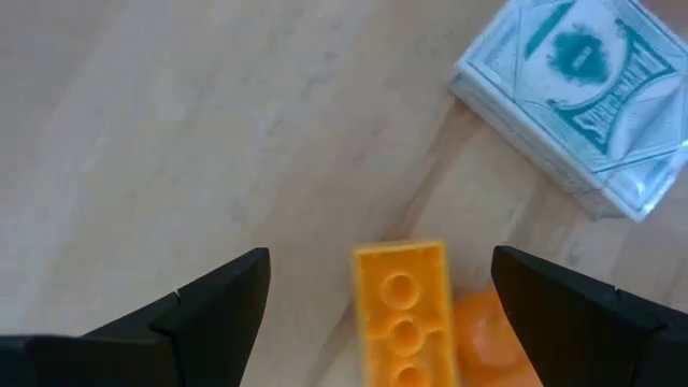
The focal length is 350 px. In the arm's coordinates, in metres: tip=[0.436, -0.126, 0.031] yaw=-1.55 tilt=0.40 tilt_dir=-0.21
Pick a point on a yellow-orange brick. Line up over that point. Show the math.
Yellow-orange brick: pixel (403, 312)
Spot straight below the gripper: (372, 253)
Offset right in the image ≈ 0.012 m
Offset up in the image ≈ -0.021 m
Image right, in the arm's axes = (cos(yaw), sin(yaw)) = (cos(-1.55), sin(-1.55)) = (0.021, -1.000)
Image up, in the arm's axes = (-sin(yaw), cos(yaw)) = (1.000, 0.021)
Move = offset right × image right + offset up × image up = 0.012 × (0.021, -1.000) + (-0.021) × (1.000, 0.021) = (-0.021, -0.012) m
Goal = tip + move = (0.436, -0.126) + (-0.021, -0.012) = (0.415, -0.138) m
Distance to move = √((-0.021)² + (-0.012)²) = 0.024 m
Already lined up (within 0.02 m)? 0.024 ≥ 0.02, so no
